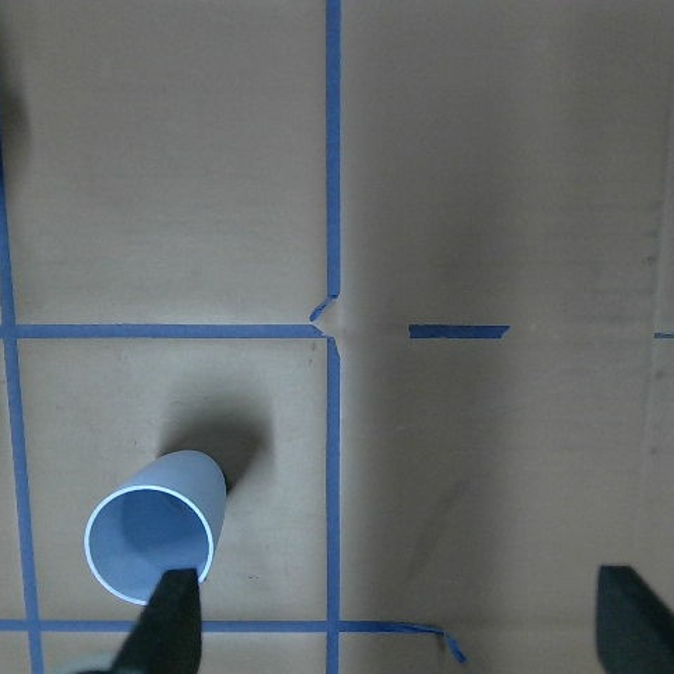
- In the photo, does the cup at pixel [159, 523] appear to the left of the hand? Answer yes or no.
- yes
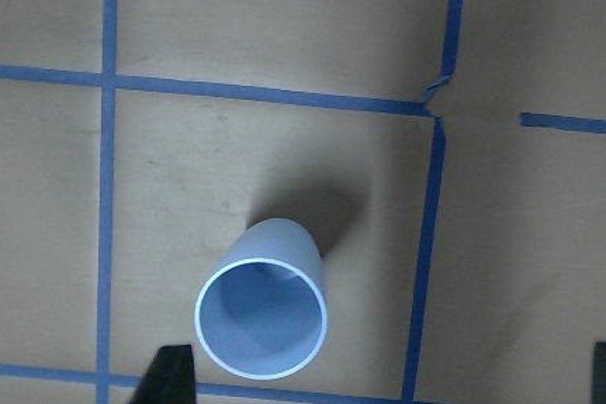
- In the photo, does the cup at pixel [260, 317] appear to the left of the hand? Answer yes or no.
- yes
